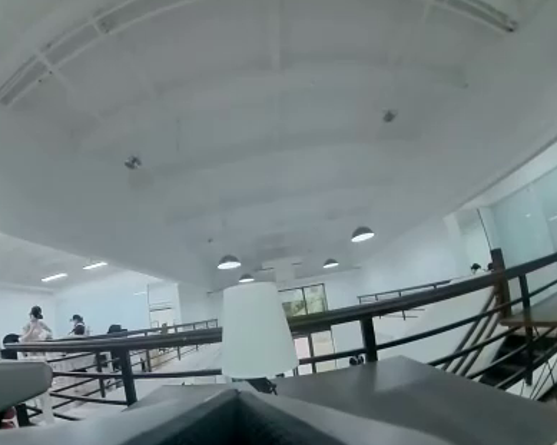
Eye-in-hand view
1. between pixel column 411, row 388 and the lamp shade located at column 258, row 334 which is further from camera
Pixel column 411, row 388 is the more distant one.
2. Tell me if pixel column 279, row 178 is nearer to the camera than 5 meters.
Yes
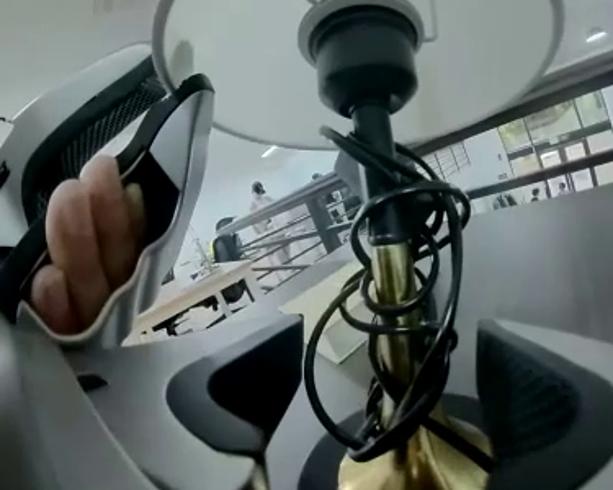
3. between pixel column 196, row 296 and pixel column 595, row 296 which is further from camera
Pixel column 196, row 296 is the more distant one.
4. Tell me if pixel column 574, row 201 is nearer to the camera than 0.2 meters.
No
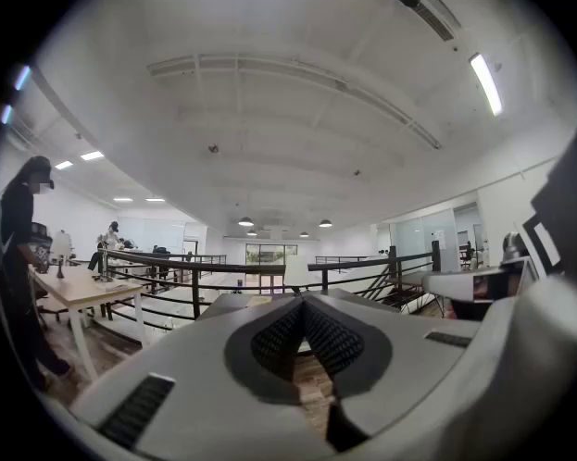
5. between pixel column 369, row 149 and the table lamp located at column 297, row 271 which is further from camera
Pixel column 369, row 149 is the more distant one.
6. Tell me if pixel column 402, row 180 is nearer to the camera than 2 meters.
No
